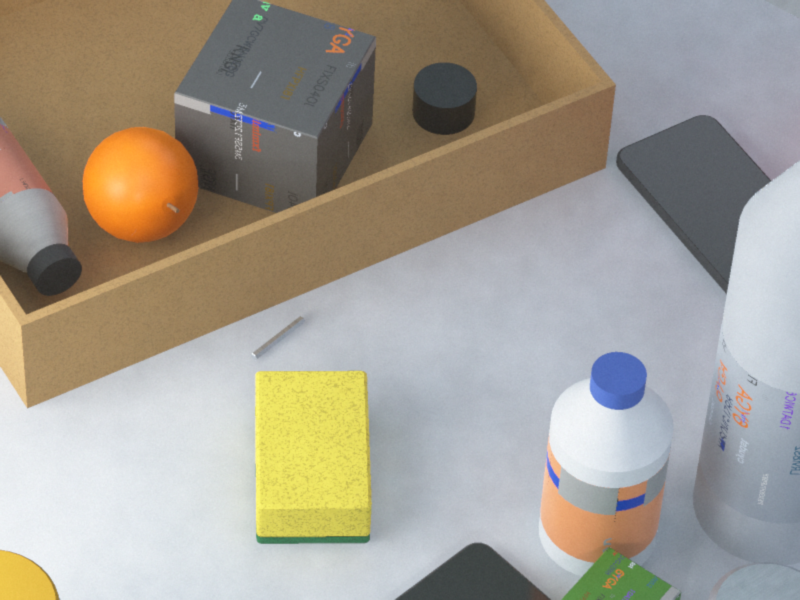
Tell me which of the bottle @ <605, 466> and the cap @ <444, 98> sits nearer to the lens. Use a full sentence.
Measured from the camera, the closer of the bottle @ <605, 466> and the cap @ <444, 98> is the bottle.
What is the direct line distance between the cap @ <444, 98> and the sponge @ <312, 457>? Use a full sentence.
The cap @ <444, 98> and the sponge @ <312, 457> are 1.0 feet apart.
Between point <530, 287> and the bottle @ <605, 466>, how far is it? Use a full sentence.
The actual distance between the bottle @ <605, 466> and point <530, 287> is close to 0.8 feet.
Does point <698, 129> appear deeper in the image than point <565, 434>?
yep
How far from the camera would you say the sponge @ <312, 457> is? Use a full sentence.
The camera sees the sponge @ <312, 457> at a depth of 6.3 feet.
does point <690, 167> sit further than 3 feet away from the lens
yep
